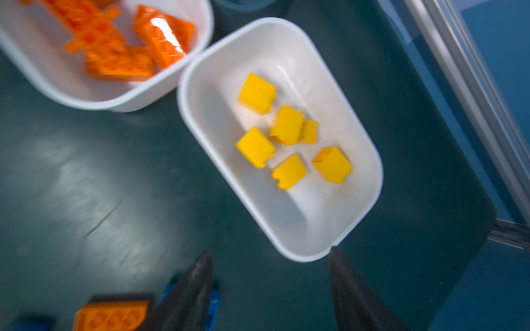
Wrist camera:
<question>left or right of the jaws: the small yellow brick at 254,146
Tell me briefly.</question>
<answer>Hmm, left.</answer>
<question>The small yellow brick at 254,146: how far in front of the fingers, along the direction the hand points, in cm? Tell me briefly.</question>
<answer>14 cm along the approach axis.</answer>
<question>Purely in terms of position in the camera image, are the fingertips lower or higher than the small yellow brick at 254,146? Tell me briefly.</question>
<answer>In the camera image, the fingertips appear lower than the small yellow brick at 254,146.</answer>
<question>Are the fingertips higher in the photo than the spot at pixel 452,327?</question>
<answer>Yes.</answer>
